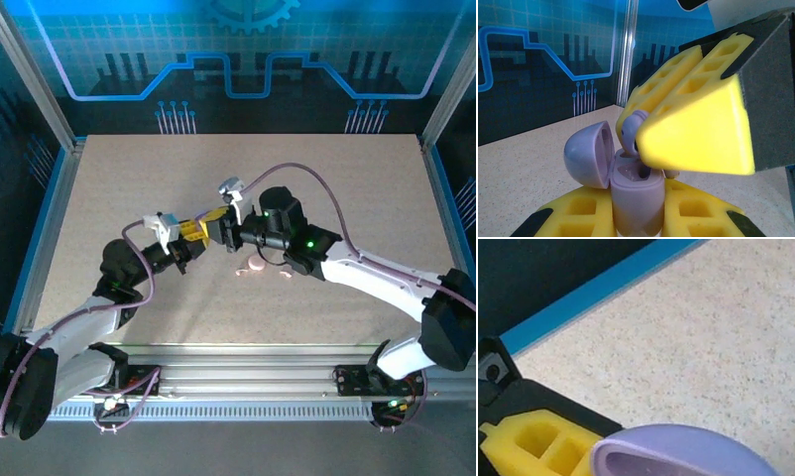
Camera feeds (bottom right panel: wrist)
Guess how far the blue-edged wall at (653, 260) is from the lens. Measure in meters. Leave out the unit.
0.676

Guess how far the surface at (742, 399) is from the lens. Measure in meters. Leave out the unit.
0.441

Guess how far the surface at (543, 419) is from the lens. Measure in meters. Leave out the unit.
0.131

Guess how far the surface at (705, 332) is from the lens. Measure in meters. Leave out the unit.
0.520

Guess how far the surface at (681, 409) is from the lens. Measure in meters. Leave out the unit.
0.456

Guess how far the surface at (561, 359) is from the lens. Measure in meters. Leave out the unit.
0.564

